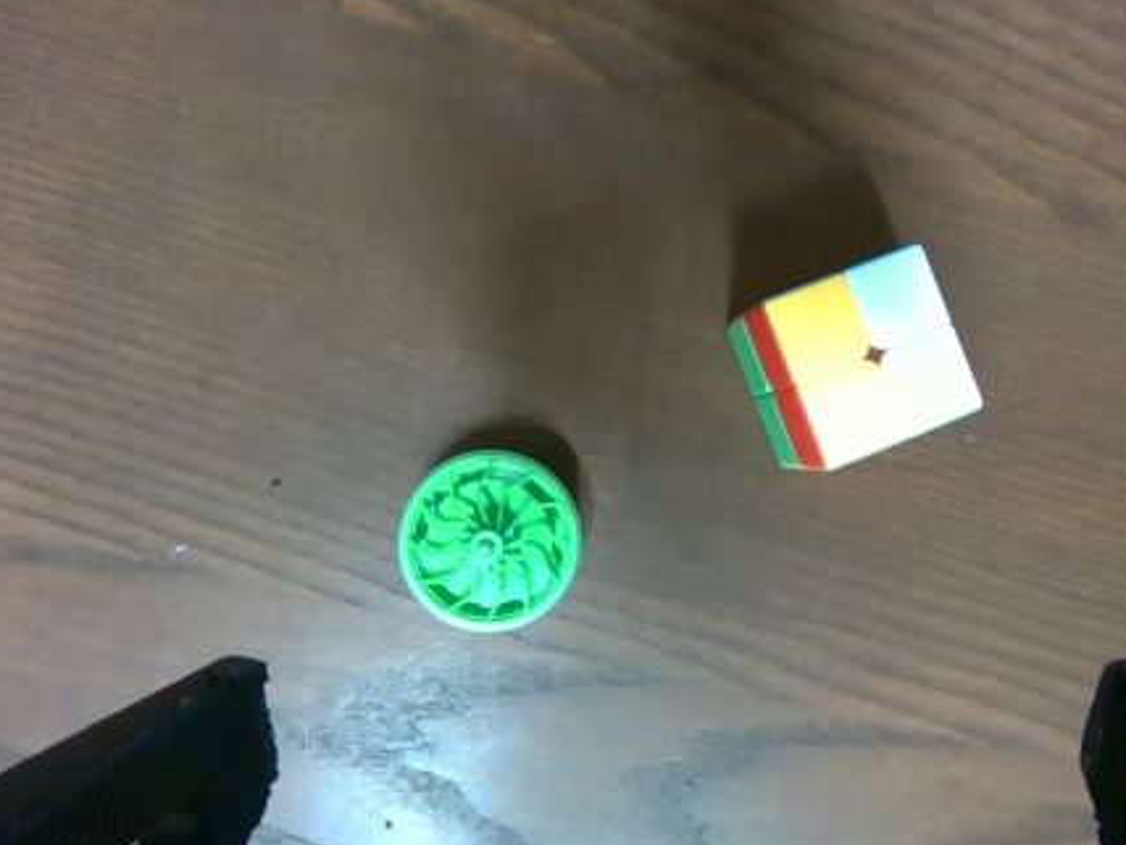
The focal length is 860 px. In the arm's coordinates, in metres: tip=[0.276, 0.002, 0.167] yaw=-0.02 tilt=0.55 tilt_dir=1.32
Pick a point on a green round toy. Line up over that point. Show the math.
Green round toy: pixel (488, 535)
Spot straight below the gripper: (582, 553)
Offset right in the image ≈ -0.028 m
Offset up in the image ≈ 0.008 m
Image right, in the arm's axes = (cos(yaw), sin(yaw)) = (cos(-0.02), sin(-0.02)) = (1.000, -0.020)
Image up, in the arm's axes = (-sin(yaw), cos(yaw)) = (0.020, 1.000)
Move = offset right × image right + offset up × image up = -0.028 × (1.000, -0.020) + 0.008 × (0.020, 1.000) = (-0.028, 0.009) m
Target = tip + move = (0.276, 0.002) + (-0.028, 0.009) = (0.248, 0.011) m
Length of the move = √((-0.028)² + 0.009²) = 0.029 m
Lined up already (within 0.02 m)? 0.029 ≥ 0.02, so no
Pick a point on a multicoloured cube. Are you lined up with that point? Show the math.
Multicoloured cube: pixel (851, 354)
Spot straight below the gripper: (582, 553)
Offset right in the image ≈ 0.069 m
Offset up in the image ≈ 0.058 m
Image right, in the arm's axes = (cos(yaw), sin(yaw)) = (cos(-0.02), sin(-0.02)) = (1.000, -0.020)
Image up, in the arm's axes = (-sin(yaw), cos(yaw)) = (0.020, 1.000)
Move = offset right × image right + offset up × image up = 0.069 × (1.000, -0.020) + 0.058 × (0.020, 1.000) = (0.070, 0.057) m
Target = tip + move = (0.276, 0.002) + (0.070, 0.057) = (0.346, 0.059) m
Length of the move = √(0.070² + 0.057²) = 0.090 m
Lined up (within 0.02 m)? 0.090 ≥ 0.02, so no
